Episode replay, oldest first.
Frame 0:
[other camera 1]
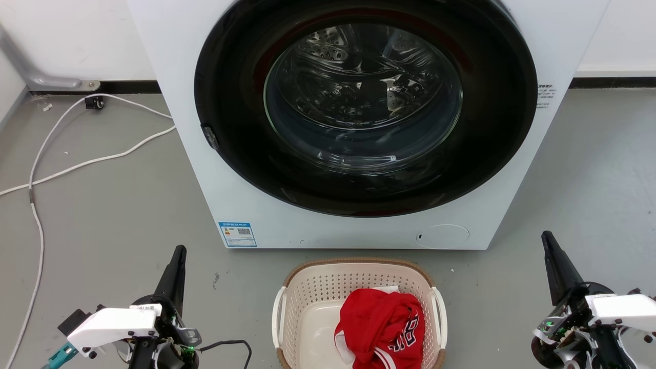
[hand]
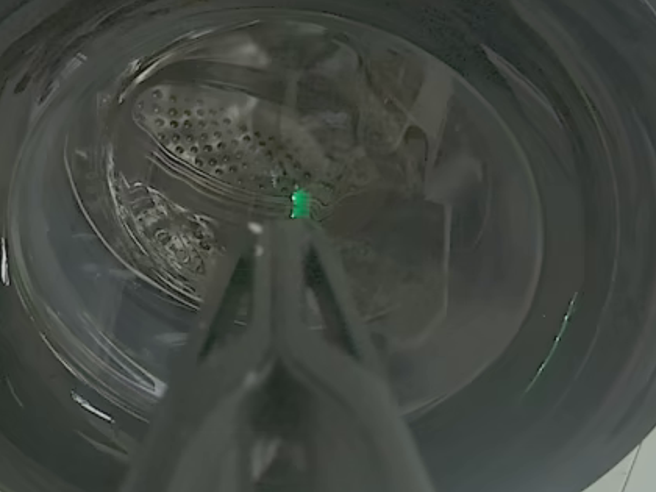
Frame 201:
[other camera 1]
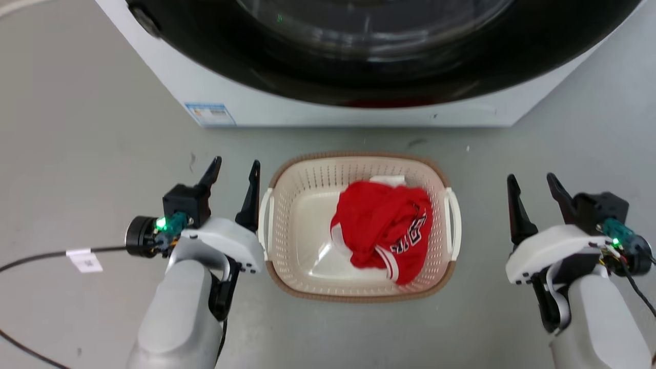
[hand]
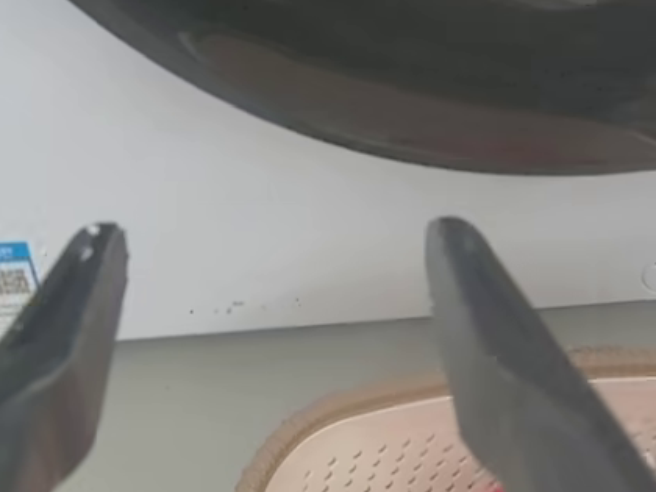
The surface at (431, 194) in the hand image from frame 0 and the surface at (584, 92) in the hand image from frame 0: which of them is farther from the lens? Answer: the surface at (431, 194) in the hand image from frame 0
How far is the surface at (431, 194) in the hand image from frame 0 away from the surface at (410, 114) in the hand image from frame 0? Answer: 5.6 cm
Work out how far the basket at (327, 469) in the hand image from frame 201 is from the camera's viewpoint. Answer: 37.7 cm
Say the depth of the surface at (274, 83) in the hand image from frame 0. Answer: 44.0 cm
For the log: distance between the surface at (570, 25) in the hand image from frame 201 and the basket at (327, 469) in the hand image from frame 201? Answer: 22.9 cm
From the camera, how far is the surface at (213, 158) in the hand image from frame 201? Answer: 35.5 cm
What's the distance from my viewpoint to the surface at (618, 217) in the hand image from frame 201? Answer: 46.6 cm
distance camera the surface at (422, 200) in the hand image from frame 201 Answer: 41.2 cm
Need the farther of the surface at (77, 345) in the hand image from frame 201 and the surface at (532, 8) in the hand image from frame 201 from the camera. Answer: the surface at (532, 8) in the hand image from frame 201
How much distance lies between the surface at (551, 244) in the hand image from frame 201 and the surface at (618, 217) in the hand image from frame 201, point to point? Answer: 4.2 cm
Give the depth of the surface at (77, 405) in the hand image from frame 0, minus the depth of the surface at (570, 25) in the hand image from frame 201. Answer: 23.2 cm
